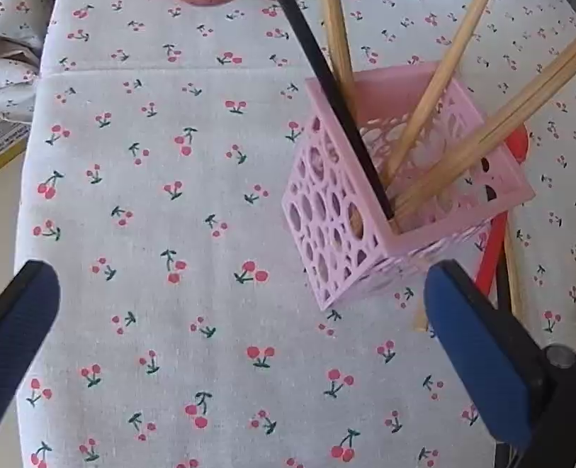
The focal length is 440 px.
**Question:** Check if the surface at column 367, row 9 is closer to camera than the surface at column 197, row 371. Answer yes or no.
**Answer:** No.

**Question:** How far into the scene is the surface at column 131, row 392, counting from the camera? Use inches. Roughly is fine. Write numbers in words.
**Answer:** Eight inches.

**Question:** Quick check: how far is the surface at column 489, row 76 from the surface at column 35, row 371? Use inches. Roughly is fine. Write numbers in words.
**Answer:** Fifteen inches.

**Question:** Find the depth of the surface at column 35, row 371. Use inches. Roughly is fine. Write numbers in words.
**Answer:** Seven inches.

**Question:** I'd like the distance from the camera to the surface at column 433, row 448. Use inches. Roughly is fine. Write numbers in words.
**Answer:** Eight inches.

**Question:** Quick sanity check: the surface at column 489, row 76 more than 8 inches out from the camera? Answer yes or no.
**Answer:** Yes.

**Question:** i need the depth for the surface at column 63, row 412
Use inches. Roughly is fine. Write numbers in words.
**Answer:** Seven inches.

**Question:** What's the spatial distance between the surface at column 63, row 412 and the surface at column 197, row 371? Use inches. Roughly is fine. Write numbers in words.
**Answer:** Three inches.

